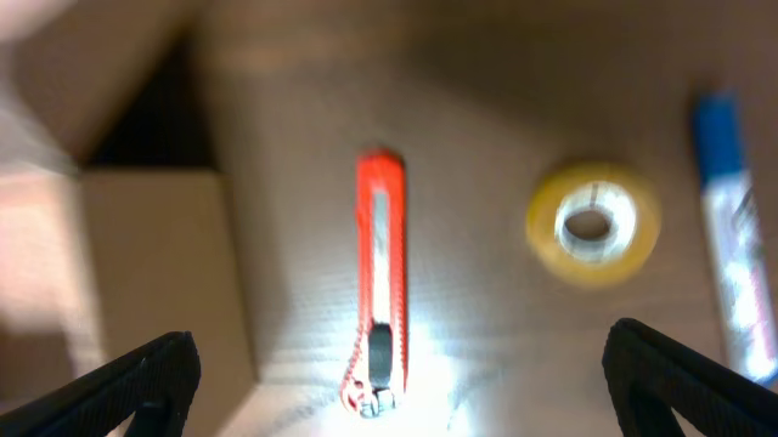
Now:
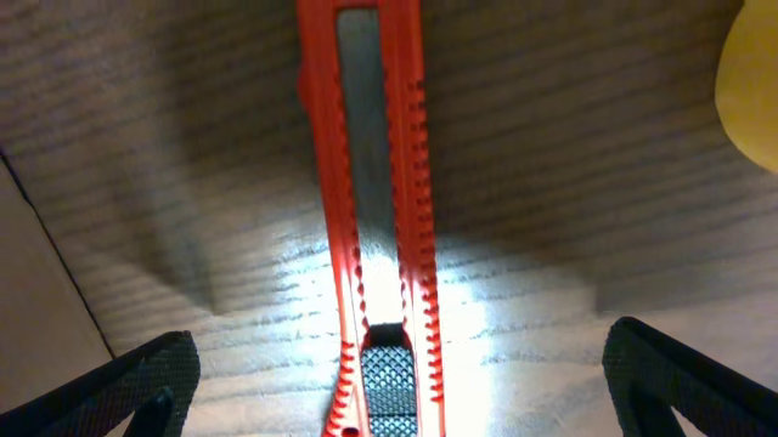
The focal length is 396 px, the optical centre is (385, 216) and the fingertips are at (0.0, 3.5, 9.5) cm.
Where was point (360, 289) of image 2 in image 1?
[370, 305]
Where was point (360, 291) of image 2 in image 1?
[370, 306]
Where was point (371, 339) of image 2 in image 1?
[373, 329]
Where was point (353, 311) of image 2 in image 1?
[366, 314]
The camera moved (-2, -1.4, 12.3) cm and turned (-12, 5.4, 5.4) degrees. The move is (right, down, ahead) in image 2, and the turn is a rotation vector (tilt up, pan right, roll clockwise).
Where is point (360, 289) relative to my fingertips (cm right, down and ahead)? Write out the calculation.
Match in image 1: (370, 305)
Lens distortion: small
With the camera's turn undone = (370, 305) rotated by (12, -5.4, -5.4) degrees = (338, 224)
Disparity in y = 224 − 289 = -65 px
Pixels from centre = 224 − 216 = 8 px
Depth = (focal length × move down − pixels from centre × move ahead) ÷ disparity = (396 × (-1.4) − 8 × 12.3) ÷ (-65) = (-554.4 − 98.4) ÷ (-65) = -652.8 ÷ (-65) = 10.0 cm
Right of the camera = (x − centre x) × depth ÷ focal length = (360 − 385) × 10.0 ÷ 396 = -0.6 cm
Down from the camera = (y − centre y) × depth ÷ focal length = (289 − 216) × 10.0 ÷ 396 = 1.8 cm
Offset = (right, down, depth) − fingertips = (-0.6, 1.8, 10.0) − (0.0, 3.5, 9.5) = (-0.6, -1.7, 0.5) cm
Between the fingers? maybe
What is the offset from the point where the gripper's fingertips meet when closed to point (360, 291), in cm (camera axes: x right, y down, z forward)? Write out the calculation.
Match in image 1: (370, 306)
Lens distortion: small
With the camera's turn undone = (370, 306) rotated by (12, -5.4, -5.4) degrees = (338, 225)
Disparity in y = 225 − 291 = -66 px
Pixels from centre = 225 − 216 = 9 px
Depth = (focal length × move down − pixels from centre × move ahead) ÷ disparity = (396 × (-1.4) − 9 × 12.3) ÷ (-66) = (-554.4 − 110.7) ÷ (-66) = -665.1 ÷ (-66) = 10.1 cm
Right of the camera = (x − centre x) × depth ÷ focal length = (360 − 385) × 10.1 ÷ 396 = -0.6 cm
Down from the camera = (y − centre y) × depth ÷ focal length = (291 − 216) × 10.1 ÷ 396 = 1.9 cm
Offset = (right, down, depth) − fingertips = (-0.6, 1.9, 10.1) − (0.0, 3.5, 9.5) = (-0.6, -1.6, 0.6) cm
Between the fingers? maybe
